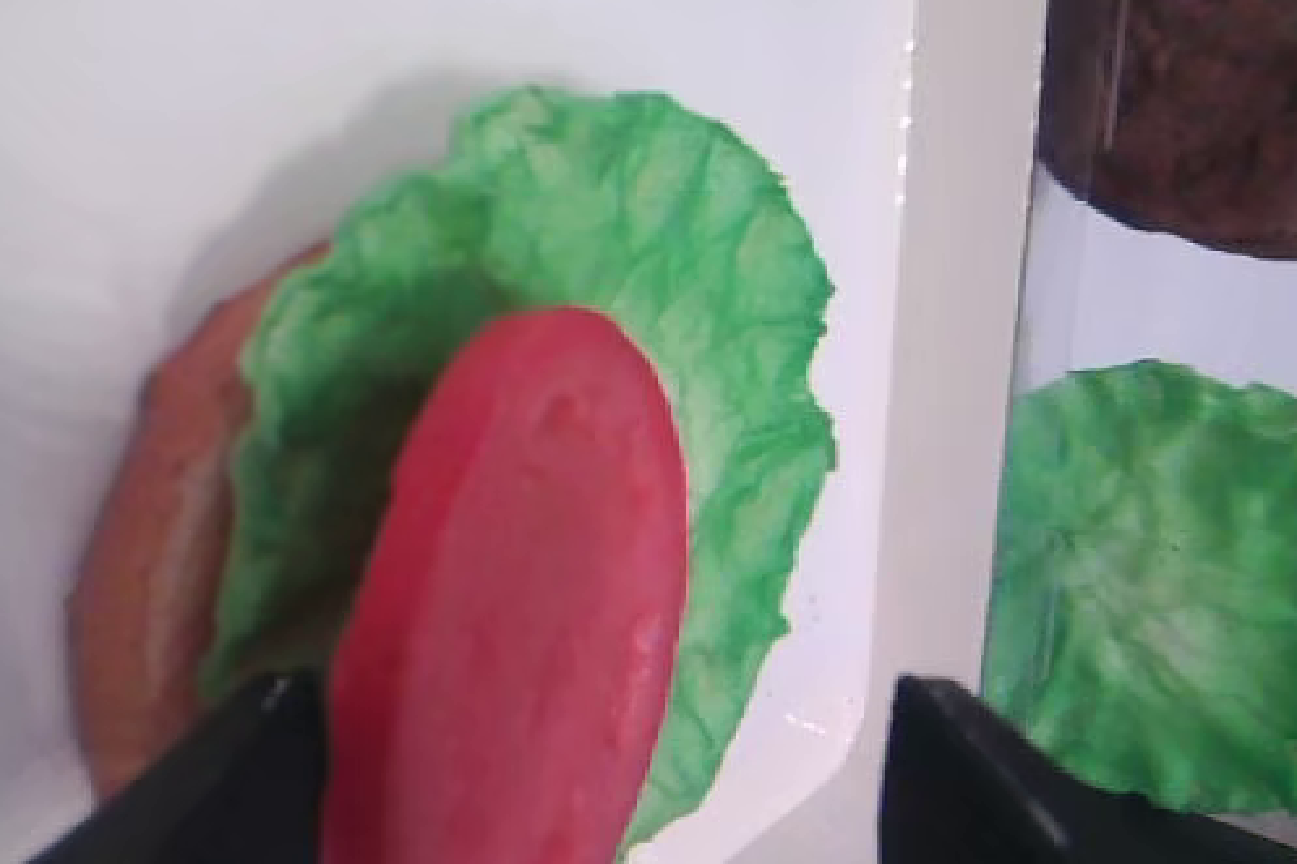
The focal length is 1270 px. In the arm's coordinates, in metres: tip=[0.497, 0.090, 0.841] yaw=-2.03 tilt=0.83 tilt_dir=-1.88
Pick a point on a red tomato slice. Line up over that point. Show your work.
Red tomato slice: pixel (518, 643)
Where the gripper would land: (501, 679)
Gap right in the picture ~ 0.003 m
Gap up in the picture ~ 0.003 m
Picture right, in the arm's axes = (cos(yaw), sin(yaw)) = (cos(-2.03), sin(-2.03)) = (-0.443, -0.896)
Picture up, in the arm's axes = (-sin(yaw), cos(yaw)) = (0.896, -0.443)
Move = gap right * picture right + gap up * picture up = 0.003 * (-0.443, -0.896) + 0.003 * (0.896, -0.443) = (0.001, -0.004) m
New position = tip + move = (0.497, 0.090) + (0.001, -0.004) = (0.498, 0.086) m
Distance to move = sqrt(0.001**2 + (-0.004)**2) = 0.004 m
Lined up before the move (within 0.02 m)? 0.004 < 0.02, so yes
